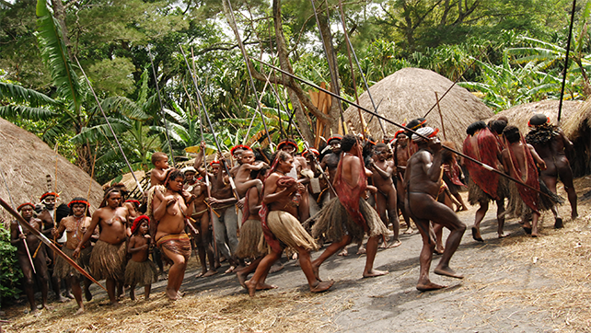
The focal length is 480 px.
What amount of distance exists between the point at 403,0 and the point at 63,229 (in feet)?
102

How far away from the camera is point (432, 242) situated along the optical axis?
4.48 meters

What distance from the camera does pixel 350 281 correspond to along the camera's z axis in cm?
519

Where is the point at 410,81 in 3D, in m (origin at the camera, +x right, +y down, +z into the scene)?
(3.23, -2.40, 13.69)

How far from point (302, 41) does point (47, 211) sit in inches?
922

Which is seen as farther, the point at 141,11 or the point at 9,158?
the point at 141,11

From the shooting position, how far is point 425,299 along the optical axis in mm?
4051

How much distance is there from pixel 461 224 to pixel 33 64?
17.4 meters

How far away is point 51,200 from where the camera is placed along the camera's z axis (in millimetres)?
7391

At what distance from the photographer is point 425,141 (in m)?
4.63

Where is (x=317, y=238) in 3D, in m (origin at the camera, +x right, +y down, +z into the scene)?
(0.24, 0.80, 5.34)

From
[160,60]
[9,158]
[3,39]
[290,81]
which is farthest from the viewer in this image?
[160,60]

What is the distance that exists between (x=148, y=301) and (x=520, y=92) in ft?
45.6

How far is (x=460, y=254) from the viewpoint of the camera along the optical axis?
5.54 metres

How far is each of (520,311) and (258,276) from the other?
8.80 ft

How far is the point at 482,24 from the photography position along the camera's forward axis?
3212 centimetres

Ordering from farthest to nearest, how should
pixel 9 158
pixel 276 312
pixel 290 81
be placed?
pixel 290 81
pixel 9 158
pixel 276 312

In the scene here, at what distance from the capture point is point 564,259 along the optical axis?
4.54 meters

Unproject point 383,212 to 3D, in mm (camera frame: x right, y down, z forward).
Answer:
(1292, 670, 7129)

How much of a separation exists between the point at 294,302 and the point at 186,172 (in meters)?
3.79

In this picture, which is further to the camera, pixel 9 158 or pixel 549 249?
pixel 9 158

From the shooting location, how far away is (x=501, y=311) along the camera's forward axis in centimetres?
347

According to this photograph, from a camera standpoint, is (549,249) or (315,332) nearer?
(315,332)
